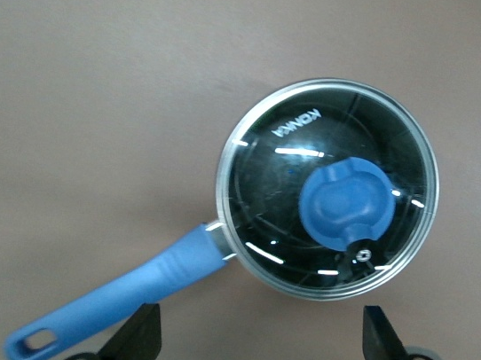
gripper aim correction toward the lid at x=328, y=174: right: 37 mm and up: 63 mm
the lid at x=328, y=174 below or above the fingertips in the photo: above
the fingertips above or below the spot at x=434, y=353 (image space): above
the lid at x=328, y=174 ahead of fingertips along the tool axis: 51 mm
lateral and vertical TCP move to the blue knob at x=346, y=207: right: 48 mm and up: 42 mm
